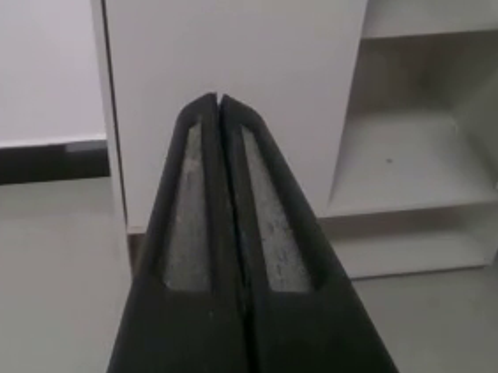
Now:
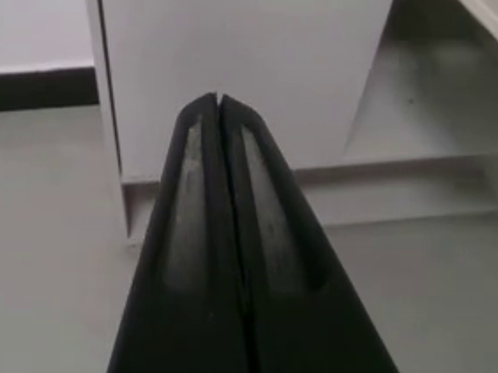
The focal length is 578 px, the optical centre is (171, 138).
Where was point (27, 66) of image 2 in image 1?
[41, 139]
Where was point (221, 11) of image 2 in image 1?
[211, 72]
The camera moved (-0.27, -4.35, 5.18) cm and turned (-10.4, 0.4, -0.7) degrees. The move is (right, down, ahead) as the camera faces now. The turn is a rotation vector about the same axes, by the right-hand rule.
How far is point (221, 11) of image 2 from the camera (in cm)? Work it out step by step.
Same point in image 1: (211, 72)
Lens distortion: small
Without the rotation = (211, 72) rotated by (10.4, -0.4, 0.7) degrees = (210, -37)
Disparity in y = -37 − 11 = -48 px
Pixels from centre = -37 − 138 = -175 px
Depth = (focal length × move down − pixels from centre × move ahead) ÷ disparity = (578 × (-4.35) − (-175) × 5.18) ÷ (-48) = (-2514.3 − (-906.5)) ÷ (-48) = -1607.8 ÷ (-48) = 33.5 cm
